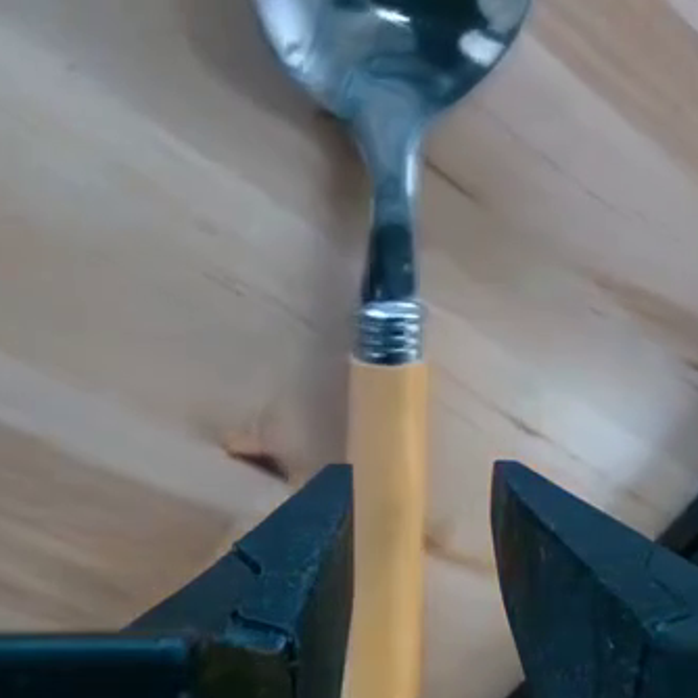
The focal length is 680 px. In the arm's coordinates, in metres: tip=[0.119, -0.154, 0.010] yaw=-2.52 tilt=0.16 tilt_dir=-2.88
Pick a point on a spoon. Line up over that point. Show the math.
Spoon: at (389, 416)
Spot straight below the gripper: (404, 438)
Error right in the picture ≈ -0.003 m
Error up in the picture ≈ 0.005 m
Picture right, in the arm's axes = (cos(yaw), sin(yaw)) = (cos(-2.52), sin(-2.52)) = (-0.813, -0.582)
Picture up, in the arm's axes = (-sin(yaw), cos(yaw)) = (0.582, -0.813)
Move = error right × picture right + error up × picture up = -0.003 × (-0.813, -0.582) + 0.005 × (0.582, -0.813) = (0.005, -0.002) m
Goal = tip + move = (0.119, -0.154) + (0.005, -0.002) = (0.124, -0.156) m
Distance to move = √(0.005² + (-0.002)²) = 0.005 m
Lined up to begin with (within 0.02 m)? 0.005 < 0.02, so yes
